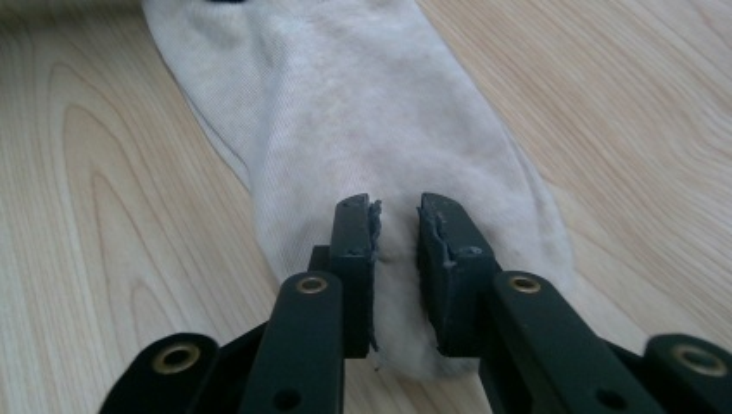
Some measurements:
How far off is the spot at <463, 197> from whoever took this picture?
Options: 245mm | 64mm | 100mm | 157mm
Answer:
100mm
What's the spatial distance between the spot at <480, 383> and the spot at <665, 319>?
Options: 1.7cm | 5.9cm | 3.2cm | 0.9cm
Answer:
5.9cm
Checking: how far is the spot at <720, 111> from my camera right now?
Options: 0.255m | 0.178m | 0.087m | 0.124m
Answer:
0.124m
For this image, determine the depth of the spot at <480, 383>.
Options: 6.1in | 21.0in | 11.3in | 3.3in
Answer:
3.3in
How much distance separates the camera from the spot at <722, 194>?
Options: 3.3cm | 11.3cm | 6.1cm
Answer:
11.3cm
